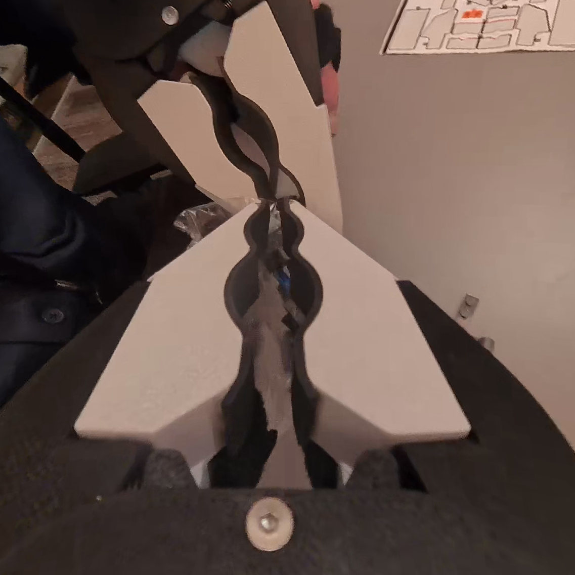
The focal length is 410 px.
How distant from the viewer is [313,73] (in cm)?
13.9

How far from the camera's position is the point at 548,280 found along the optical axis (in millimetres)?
241

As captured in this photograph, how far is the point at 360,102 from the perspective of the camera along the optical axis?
1.114ft

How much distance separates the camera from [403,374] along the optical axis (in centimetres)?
7.6

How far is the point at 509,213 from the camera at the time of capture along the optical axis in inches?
10.34

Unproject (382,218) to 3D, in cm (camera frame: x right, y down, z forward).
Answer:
(6.8, -5.2, 29.2)

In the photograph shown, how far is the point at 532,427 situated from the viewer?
0.226 feet

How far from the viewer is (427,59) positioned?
0.33 meters

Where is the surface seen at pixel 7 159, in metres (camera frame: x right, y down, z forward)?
(-0.214, -0.100, 0.295)

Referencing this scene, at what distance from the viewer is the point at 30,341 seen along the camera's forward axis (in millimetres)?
266

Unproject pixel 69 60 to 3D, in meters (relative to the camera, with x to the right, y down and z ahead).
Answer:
(-0.207, -0.218, 0.358)

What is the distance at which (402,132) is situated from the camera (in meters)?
0.31

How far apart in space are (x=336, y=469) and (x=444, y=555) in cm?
20.0
